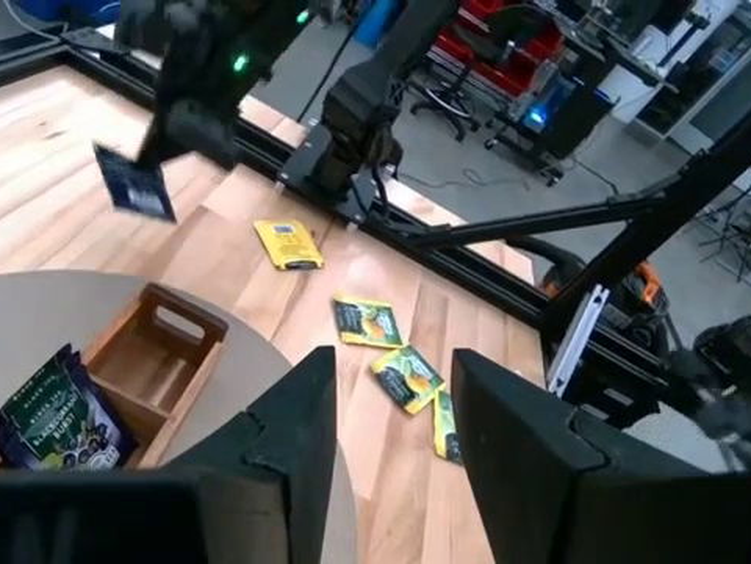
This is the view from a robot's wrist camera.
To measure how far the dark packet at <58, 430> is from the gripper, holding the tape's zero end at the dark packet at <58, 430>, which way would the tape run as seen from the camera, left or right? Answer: right
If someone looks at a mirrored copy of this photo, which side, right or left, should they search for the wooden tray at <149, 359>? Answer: right
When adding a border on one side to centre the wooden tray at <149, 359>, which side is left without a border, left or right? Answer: right
